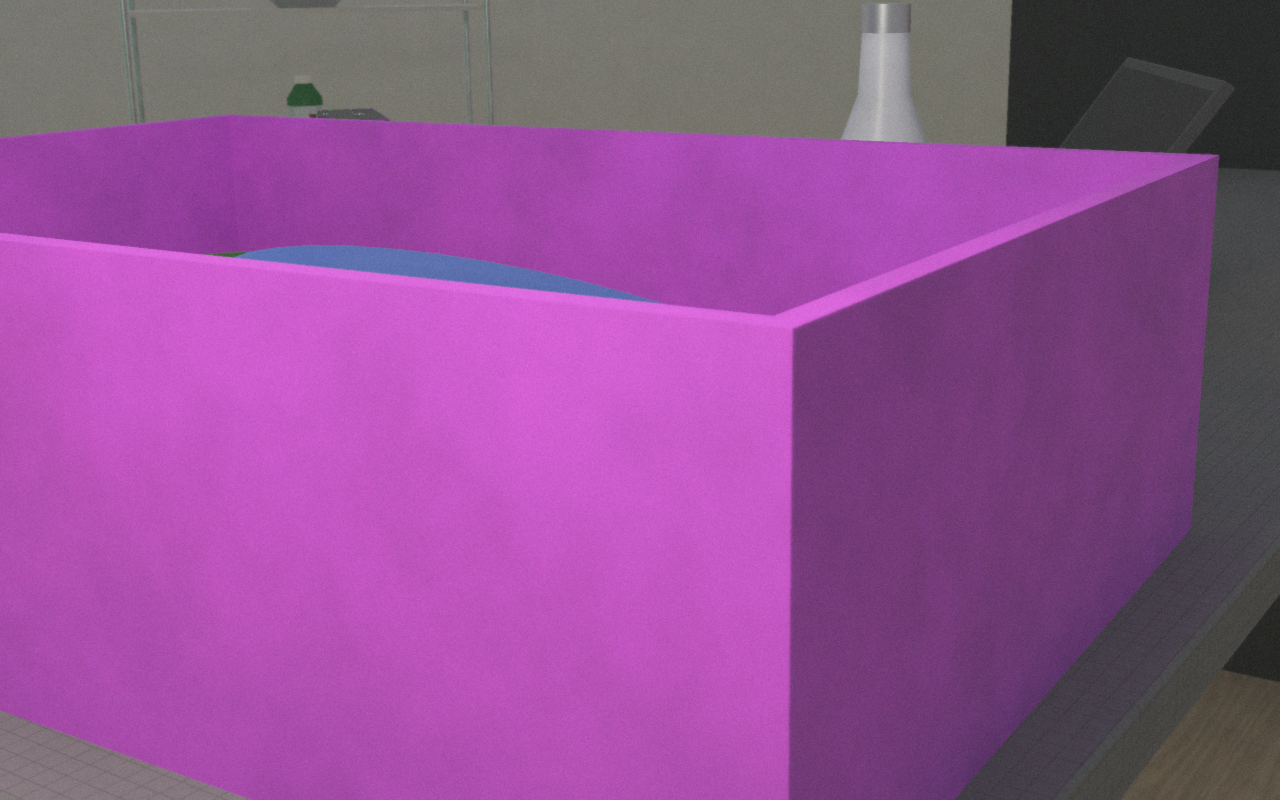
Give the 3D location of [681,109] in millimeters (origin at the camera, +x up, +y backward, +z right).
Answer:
(640, -3492, 91)

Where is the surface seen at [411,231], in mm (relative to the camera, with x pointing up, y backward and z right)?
(98, -922, -133)

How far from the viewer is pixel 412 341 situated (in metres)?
0.417

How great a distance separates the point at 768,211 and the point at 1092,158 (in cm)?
16.5

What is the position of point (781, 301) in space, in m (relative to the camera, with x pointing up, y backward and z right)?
(0.050, -0.800, 0.071)

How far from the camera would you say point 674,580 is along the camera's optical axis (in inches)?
15.29

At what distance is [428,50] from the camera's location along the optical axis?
3807 millimetres

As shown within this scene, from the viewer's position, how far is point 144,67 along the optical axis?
4.306 metres

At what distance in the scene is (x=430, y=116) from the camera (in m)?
3.849

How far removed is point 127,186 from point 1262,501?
64.2 centimetres

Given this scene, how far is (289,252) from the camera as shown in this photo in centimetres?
64.5

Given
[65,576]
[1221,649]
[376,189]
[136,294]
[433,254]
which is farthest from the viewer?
[376,189]

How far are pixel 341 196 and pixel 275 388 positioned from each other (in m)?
0.515

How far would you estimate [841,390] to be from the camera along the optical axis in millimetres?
381

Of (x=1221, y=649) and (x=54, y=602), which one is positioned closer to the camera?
(x=54, y=602)

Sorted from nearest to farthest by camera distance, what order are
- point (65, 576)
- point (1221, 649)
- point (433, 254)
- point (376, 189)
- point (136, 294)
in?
point (136, 294) → point (65, 576) → point (1221, 649) → point (433, 254) → point (376, 189)

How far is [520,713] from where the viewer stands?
0.426 m

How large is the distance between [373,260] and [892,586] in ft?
1.089

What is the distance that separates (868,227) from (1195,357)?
165 mm

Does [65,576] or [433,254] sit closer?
[65,576]

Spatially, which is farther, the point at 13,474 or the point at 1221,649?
the point at 1221,649

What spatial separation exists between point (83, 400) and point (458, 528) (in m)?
0.150

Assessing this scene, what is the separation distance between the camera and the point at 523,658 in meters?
0.421
